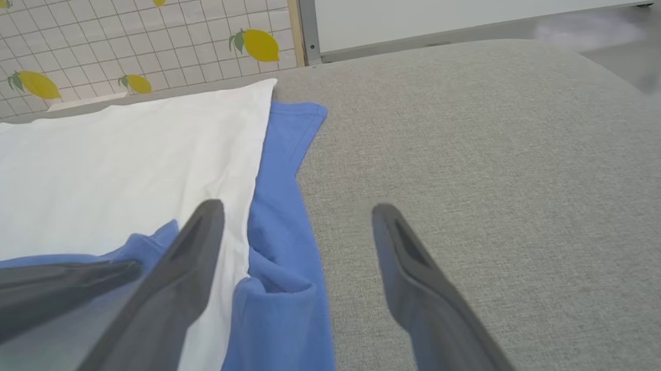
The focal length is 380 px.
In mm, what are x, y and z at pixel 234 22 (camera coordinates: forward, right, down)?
(849, -220, -379)

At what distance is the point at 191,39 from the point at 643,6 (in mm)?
1348

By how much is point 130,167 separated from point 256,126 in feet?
0.397

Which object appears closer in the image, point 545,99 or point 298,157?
point 298,157

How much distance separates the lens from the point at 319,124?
34.7cm

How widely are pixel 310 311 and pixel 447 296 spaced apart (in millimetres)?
111

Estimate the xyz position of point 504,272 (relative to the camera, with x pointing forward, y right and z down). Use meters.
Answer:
(0.233, 0.101, 0.051)

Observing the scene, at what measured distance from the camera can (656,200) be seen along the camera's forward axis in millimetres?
267

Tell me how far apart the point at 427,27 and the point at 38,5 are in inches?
37.97

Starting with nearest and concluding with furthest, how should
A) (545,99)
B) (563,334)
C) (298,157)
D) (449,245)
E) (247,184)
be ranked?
(563,334) < (449,245) < (247,184) < (298,157) < (545,99)

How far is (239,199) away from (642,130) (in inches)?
12.59

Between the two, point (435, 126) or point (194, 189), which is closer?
point (194, 189)

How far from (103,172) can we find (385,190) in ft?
0.811

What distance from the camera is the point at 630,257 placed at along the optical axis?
0.778 ft

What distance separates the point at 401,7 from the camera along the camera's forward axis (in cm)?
100.9

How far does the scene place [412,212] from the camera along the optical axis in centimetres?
26.7

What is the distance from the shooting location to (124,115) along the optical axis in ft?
1.285

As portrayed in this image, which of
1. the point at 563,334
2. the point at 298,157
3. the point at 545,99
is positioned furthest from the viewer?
the point at 545,99

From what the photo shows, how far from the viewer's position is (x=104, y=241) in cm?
26.2

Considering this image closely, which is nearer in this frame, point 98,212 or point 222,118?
point 98,212

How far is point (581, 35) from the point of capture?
45.30 inches

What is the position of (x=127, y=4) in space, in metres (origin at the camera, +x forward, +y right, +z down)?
(0.786, -0.450, -0.406)

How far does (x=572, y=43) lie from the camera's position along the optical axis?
44.06 inches
